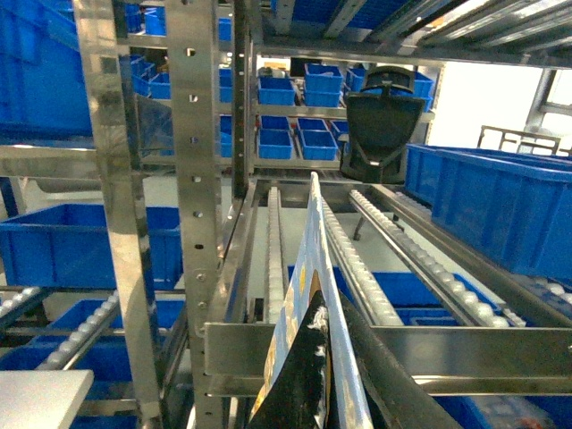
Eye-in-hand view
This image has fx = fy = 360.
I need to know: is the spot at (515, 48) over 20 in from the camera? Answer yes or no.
Yes.

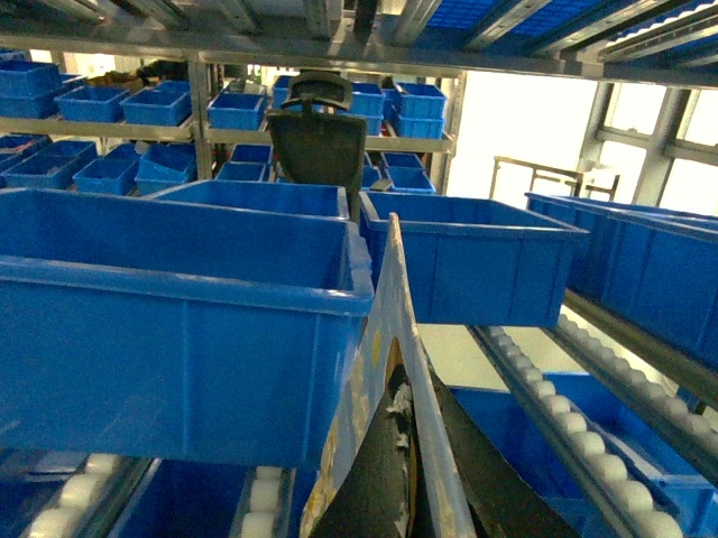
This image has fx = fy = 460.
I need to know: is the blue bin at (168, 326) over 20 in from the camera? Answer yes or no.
No.

